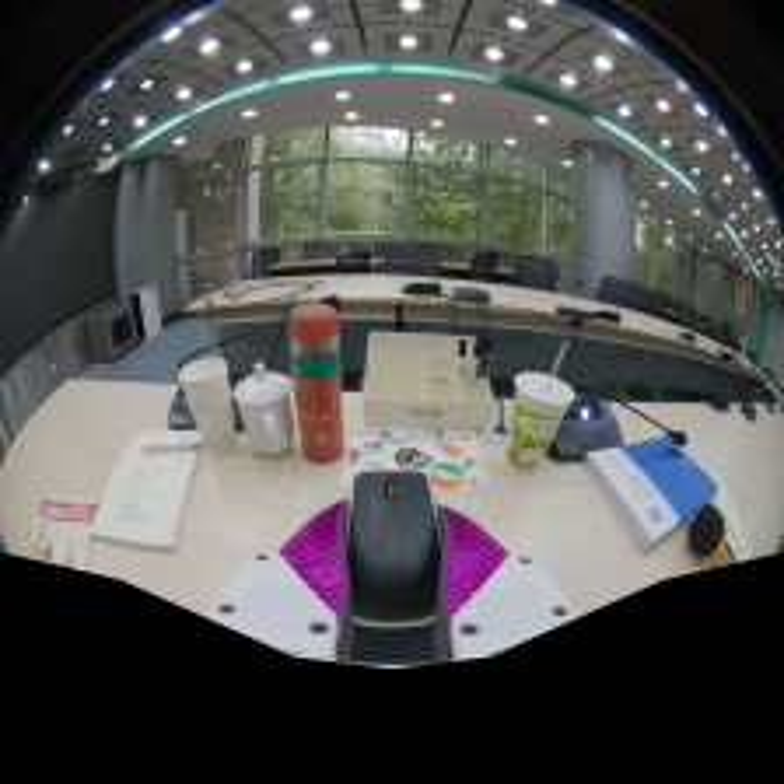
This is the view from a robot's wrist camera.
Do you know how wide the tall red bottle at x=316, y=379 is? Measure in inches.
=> 2.2in
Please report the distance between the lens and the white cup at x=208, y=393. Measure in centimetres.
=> 38.3cm
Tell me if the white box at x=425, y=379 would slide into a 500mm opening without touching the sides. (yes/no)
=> yes
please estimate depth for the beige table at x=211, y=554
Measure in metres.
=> 0.277m
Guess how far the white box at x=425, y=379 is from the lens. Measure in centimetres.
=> 54.3cm
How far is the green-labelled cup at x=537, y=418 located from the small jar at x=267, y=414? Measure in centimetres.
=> 36.1cm
